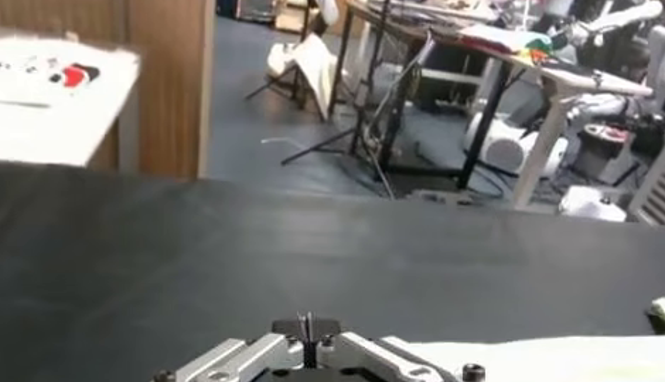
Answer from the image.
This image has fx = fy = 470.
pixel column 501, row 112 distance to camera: 350.7 centimeters
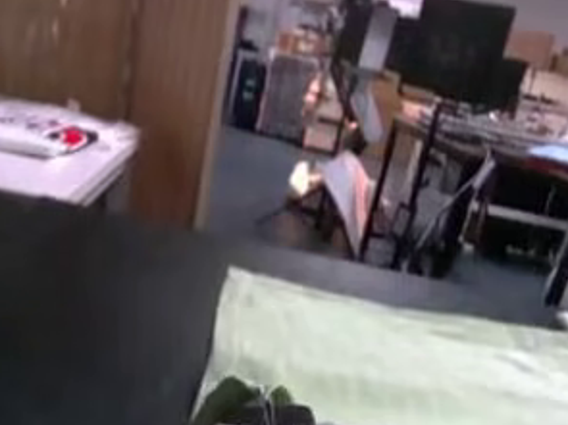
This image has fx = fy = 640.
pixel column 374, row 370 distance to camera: 44.7 centimeters
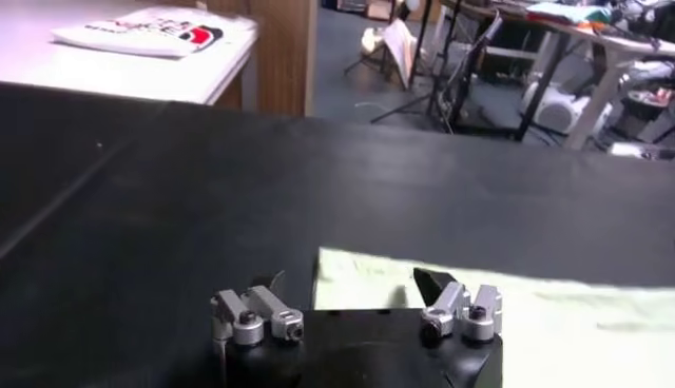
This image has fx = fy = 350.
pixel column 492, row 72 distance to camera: 358.2 centimeters
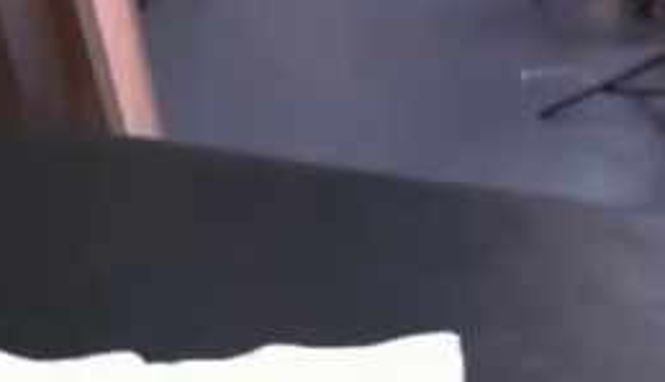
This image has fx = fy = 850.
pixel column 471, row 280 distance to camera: 33.2 centimeters
